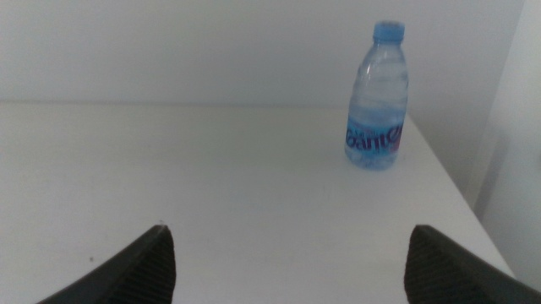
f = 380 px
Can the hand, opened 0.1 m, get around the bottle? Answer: yes
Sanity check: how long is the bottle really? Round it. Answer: 0.17 m
